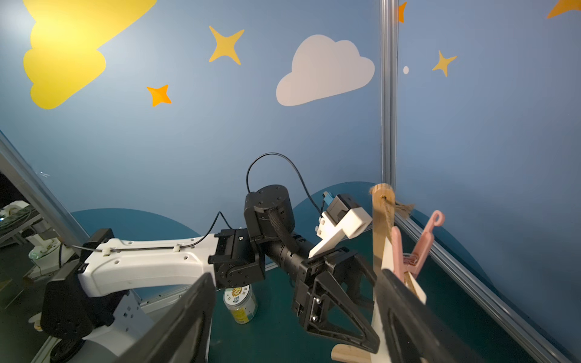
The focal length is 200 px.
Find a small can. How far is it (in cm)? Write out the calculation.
Pixel: (239, 296)
Opposite edges: (227, 308), (255, 300)
Size in pixels = sqrt((255 - 227)^2 + (308 - 300)^2) = 29 px
Real size: about 8.0 cm
Distance = focal length * real size / size in pixels = 200 * 8.0 / 29 = 55.2 cm
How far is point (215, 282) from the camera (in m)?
0.29
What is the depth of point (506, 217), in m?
0.42
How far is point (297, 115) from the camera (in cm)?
59.6
